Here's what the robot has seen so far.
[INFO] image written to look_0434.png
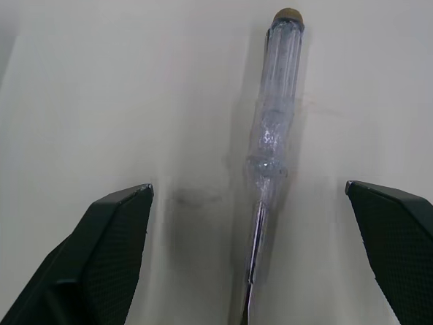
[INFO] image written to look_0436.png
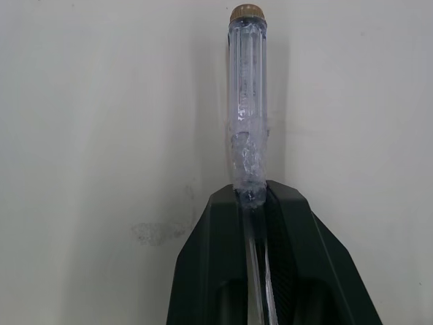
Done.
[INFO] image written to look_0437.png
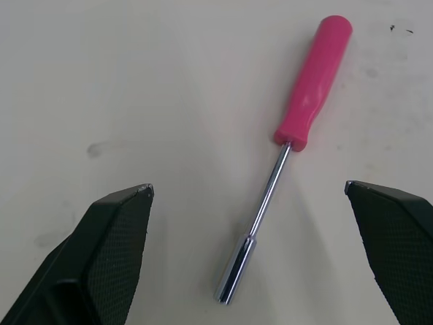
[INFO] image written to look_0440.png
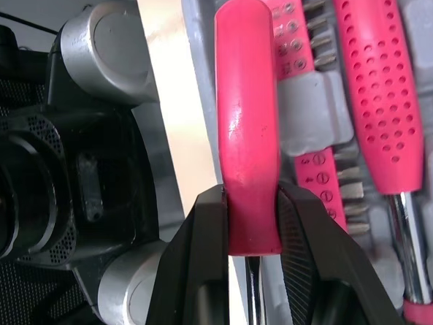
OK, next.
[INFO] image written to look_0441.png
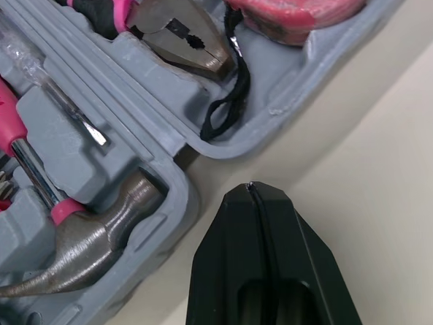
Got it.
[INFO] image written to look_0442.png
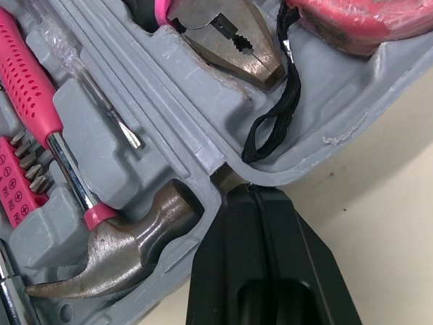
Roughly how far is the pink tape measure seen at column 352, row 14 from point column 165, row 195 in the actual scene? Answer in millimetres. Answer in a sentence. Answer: It comes to 85 mm.
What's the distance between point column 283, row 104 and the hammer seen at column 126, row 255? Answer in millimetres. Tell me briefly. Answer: About 78 mm, straight-line.
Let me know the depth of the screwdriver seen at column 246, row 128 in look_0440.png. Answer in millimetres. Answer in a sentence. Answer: That's 87 mm.
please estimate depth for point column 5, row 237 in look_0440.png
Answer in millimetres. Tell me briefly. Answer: Close to 182 mm.
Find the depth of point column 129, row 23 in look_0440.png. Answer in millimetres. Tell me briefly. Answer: Maybe 257 mm.
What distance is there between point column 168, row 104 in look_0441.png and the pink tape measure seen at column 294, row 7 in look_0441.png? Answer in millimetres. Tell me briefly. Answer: Best guess: 58 mm.
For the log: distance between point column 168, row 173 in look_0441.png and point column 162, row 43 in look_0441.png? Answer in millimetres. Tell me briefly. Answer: roughly 58 mm
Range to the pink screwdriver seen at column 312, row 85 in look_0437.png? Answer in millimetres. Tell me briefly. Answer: 154 mm or so.
